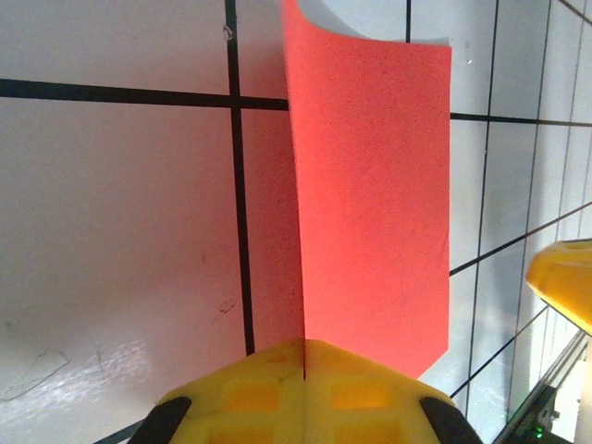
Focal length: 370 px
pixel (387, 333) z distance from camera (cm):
19.7
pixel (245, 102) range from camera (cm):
12.4
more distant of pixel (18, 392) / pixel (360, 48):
pixel (360, 48)
